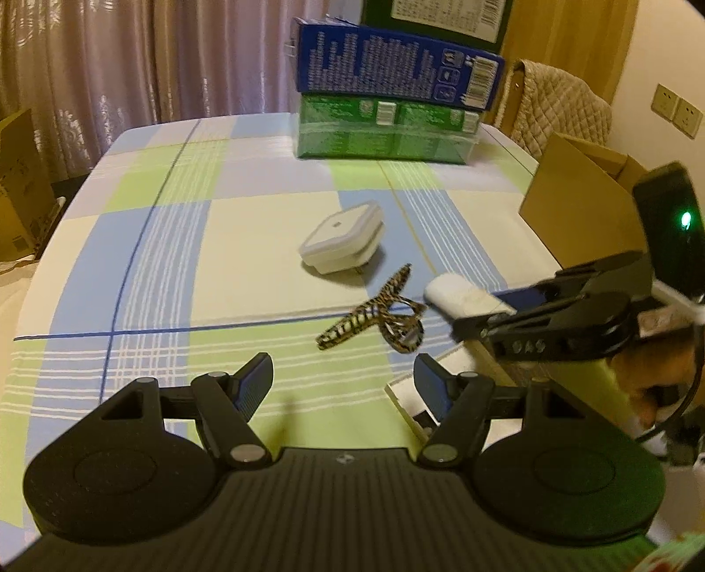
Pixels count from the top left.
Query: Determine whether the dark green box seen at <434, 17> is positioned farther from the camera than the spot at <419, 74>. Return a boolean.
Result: false
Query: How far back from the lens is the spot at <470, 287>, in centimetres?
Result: It's about 25.8cm away.
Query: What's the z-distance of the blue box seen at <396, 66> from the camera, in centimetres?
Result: Close to 34.1cm.
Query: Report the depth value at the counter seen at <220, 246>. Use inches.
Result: Its depth is about 11.7in.
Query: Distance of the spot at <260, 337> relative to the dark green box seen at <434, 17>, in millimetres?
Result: My estimate is 407mm.
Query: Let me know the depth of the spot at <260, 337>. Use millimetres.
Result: Somewhere near 237mm.
